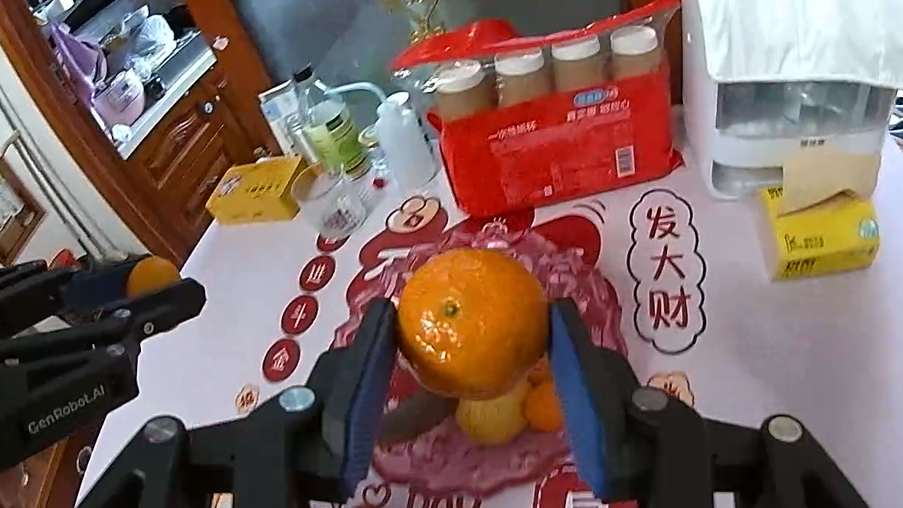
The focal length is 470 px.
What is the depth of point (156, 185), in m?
1.319
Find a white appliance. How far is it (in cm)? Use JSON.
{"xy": [803, 34], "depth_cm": 33.1}
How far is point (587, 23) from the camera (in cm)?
61.4
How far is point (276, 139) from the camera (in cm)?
82.0
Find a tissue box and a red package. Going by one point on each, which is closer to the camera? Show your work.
Tissue box: pixel (250, 194), depth: about 71.2 cm
Red package: pixel (556, 118), depth: about 50.7 cm
Depths: 50.7 < 71.2
Closer: red package
